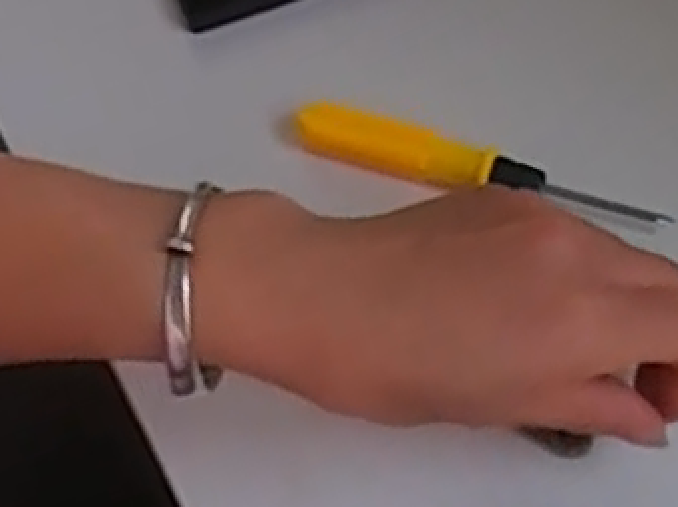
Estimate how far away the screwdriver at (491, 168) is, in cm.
41.5
